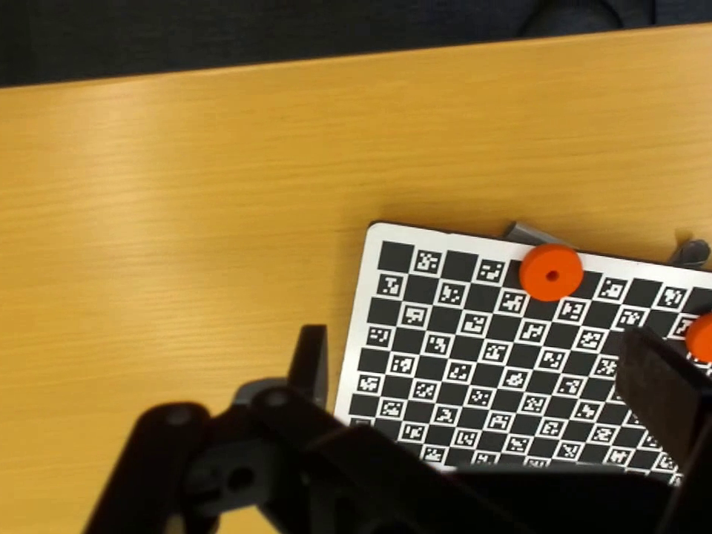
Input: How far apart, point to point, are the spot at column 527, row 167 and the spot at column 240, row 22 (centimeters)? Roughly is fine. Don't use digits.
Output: one hundred nine centimetres
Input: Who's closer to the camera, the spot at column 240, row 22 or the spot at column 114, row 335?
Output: the spot at column 114, row 335
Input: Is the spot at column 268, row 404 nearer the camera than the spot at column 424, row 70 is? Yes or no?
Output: yes
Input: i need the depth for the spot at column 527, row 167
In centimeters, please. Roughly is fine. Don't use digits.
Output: thirty-three centimetres
